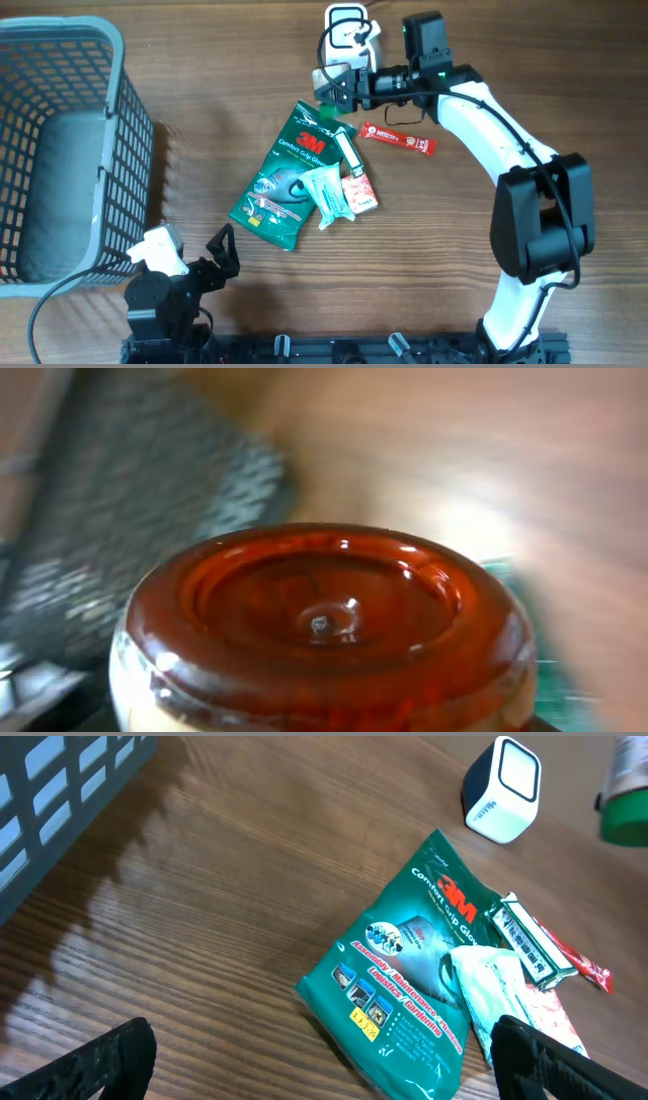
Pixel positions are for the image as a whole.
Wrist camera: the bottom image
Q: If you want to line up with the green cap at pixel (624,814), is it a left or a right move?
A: To grasp the green cap at pixel (624,814), the jaws have to slide right.
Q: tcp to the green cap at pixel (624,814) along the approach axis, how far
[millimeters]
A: The fingertips would draw level with the green cap at pixel (624,814) after a forward move of 202 mm.
